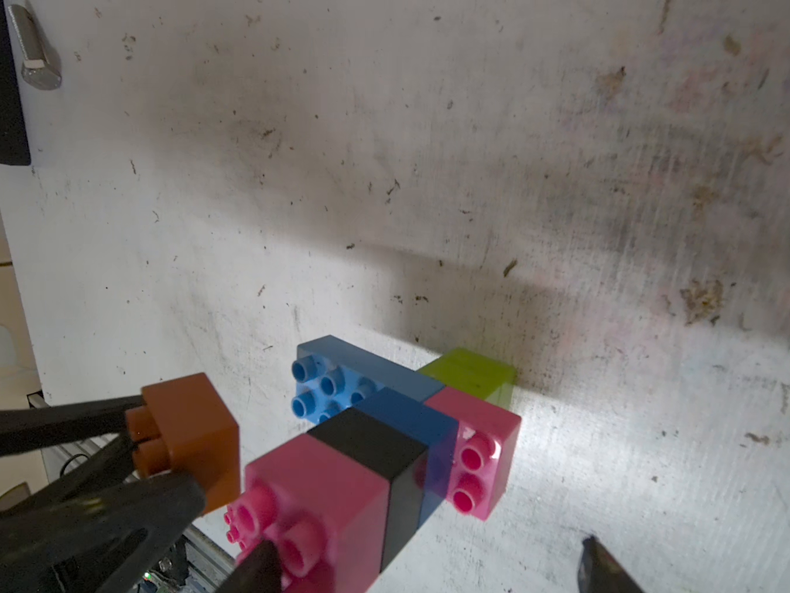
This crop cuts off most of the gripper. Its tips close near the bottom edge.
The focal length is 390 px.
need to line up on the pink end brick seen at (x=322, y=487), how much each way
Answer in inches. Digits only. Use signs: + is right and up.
[-1.1, 0.5]
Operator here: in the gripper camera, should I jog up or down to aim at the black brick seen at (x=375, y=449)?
up
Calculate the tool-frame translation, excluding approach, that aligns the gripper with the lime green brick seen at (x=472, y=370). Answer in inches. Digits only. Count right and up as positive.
[0.7, 0.0]
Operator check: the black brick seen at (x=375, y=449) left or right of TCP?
left
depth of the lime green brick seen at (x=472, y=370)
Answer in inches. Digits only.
6.8
